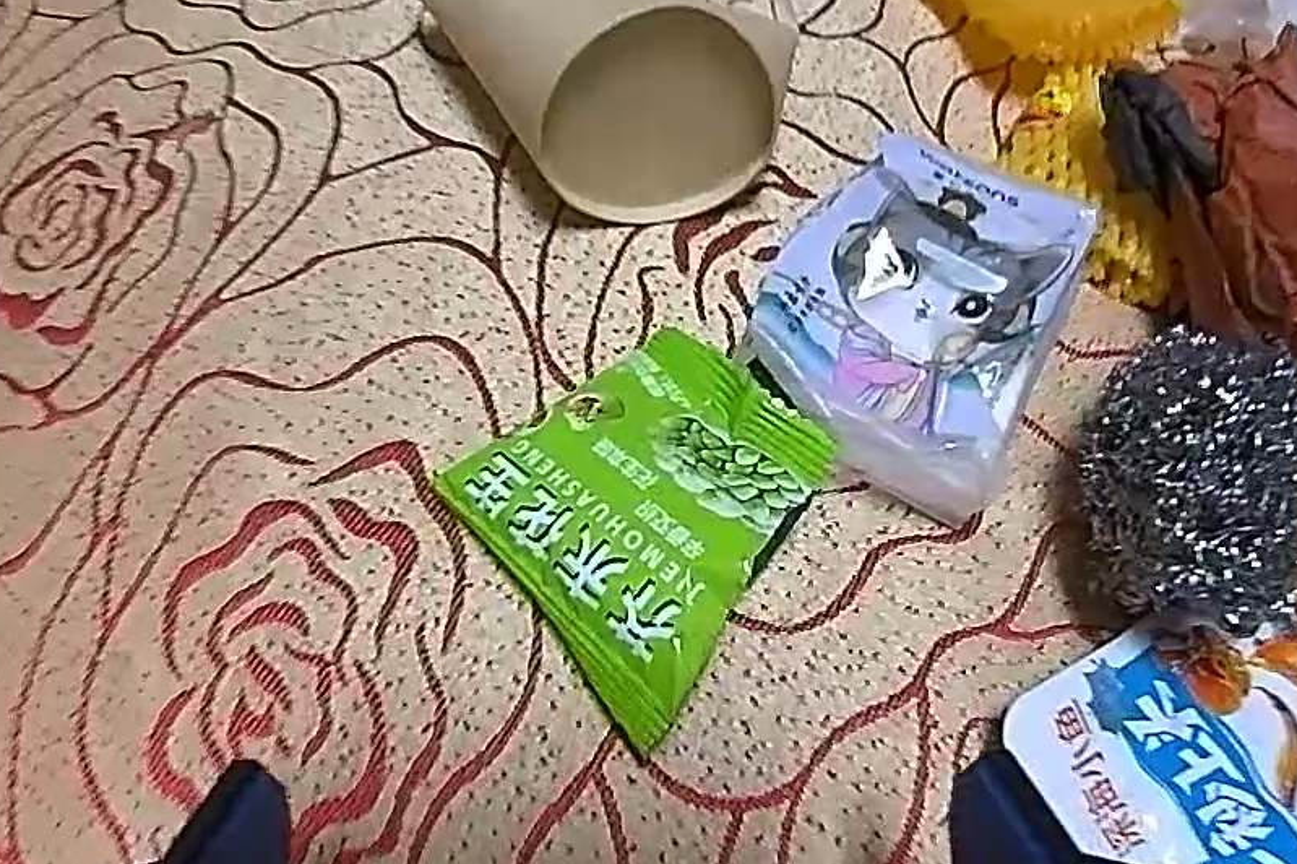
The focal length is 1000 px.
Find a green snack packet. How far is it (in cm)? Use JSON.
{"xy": [642, 499], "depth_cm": 15.9}
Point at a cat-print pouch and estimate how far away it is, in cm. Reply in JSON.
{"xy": [913, 309], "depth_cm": 17.2}
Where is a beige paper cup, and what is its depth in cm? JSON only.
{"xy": [624, 15], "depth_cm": 16.9}
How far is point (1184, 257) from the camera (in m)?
0.183
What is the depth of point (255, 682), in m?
0.163
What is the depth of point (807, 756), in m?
0.158
